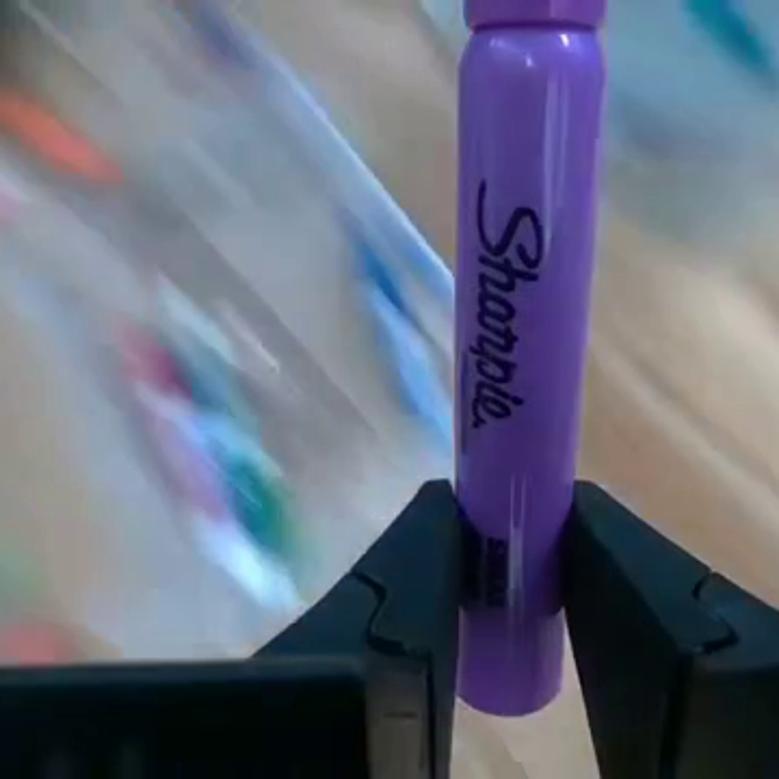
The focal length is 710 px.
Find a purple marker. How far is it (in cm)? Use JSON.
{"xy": [533, 57], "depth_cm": 7.3}
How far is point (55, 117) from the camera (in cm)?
41.4
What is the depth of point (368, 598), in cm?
6.8
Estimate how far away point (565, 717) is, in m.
0.222
